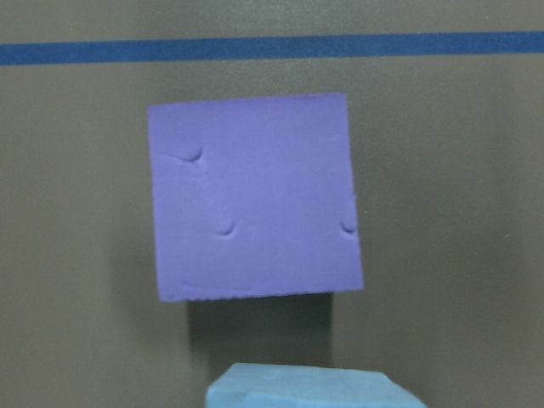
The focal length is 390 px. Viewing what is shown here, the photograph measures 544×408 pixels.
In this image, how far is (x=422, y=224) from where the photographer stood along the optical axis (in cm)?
17.4

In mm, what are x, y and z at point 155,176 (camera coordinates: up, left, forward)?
(8, 35, 117)

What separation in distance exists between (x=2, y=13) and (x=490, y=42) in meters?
0.223

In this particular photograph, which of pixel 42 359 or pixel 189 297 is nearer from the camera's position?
pixel 189 297

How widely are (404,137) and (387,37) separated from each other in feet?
0.150

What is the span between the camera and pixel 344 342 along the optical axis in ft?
0.566

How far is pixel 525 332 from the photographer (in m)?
0.172

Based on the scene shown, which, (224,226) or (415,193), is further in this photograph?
(415,193)

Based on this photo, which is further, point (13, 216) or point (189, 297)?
point (13, 216)

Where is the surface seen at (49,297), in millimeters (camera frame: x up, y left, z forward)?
(-42, 99, 175)

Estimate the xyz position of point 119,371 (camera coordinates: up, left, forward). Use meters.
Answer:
(-0.075, 0.068, 0.174)

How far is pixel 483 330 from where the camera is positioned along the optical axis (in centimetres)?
17.2

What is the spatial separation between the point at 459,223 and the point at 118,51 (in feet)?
0.563

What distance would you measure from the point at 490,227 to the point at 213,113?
13.3cm

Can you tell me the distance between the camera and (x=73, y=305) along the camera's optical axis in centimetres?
17.5

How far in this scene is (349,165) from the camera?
115 millimetres

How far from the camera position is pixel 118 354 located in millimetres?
174

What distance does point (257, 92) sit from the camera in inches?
6.96

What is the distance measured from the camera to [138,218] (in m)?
0.175

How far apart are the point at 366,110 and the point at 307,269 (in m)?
0.093

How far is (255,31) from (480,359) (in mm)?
177
